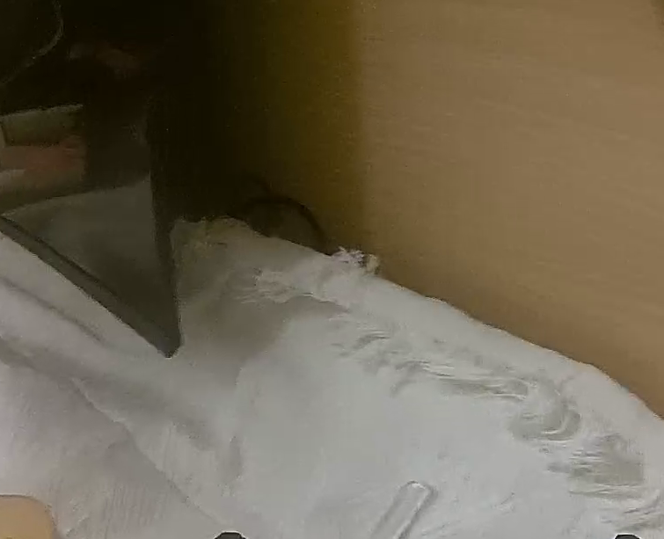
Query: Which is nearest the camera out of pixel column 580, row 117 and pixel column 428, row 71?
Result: pixel column 580, row 117
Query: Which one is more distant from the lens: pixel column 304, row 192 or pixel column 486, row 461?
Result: pixel column 304, row 192
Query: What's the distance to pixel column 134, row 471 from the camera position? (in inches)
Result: 15.7
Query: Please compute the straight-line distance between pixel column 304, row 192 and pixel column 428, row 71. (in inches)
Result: 5.6
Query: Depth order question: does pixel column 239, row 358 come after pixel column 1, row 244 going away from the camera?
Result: No
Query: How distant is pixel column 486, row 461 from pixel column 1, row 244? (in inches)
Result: 20.9
